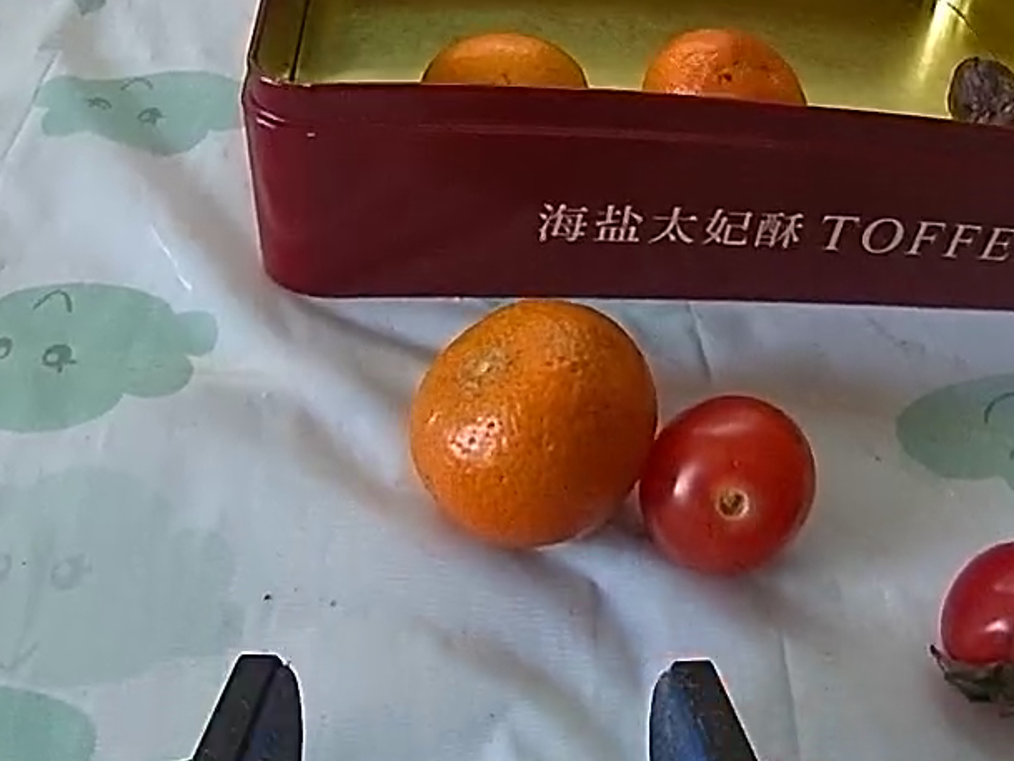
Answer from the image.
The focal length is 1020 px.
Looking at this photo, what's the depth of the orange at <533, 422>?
Roughly 15.8 cm
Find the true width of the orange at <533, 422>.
Roughly 3.8 cm
